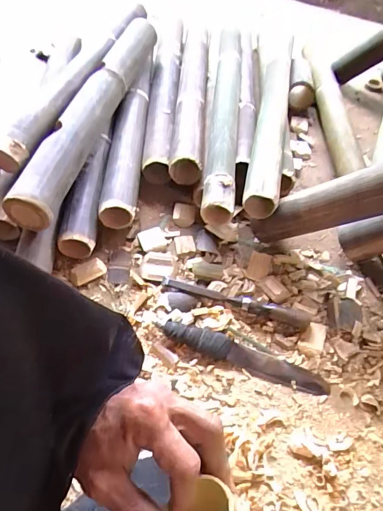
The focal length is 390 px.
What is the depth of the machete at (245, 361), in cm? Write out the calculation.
Endpoints: (163, 324), (329, 391)
Real size ≈ 27.0 cm
Size in pixels = √((329 - 163)² + (391 - 324)²) = 179 px
Distance from the camera = focal length · real size / size in pixels = 390 · 27.0 / 179 = 58.8 cm
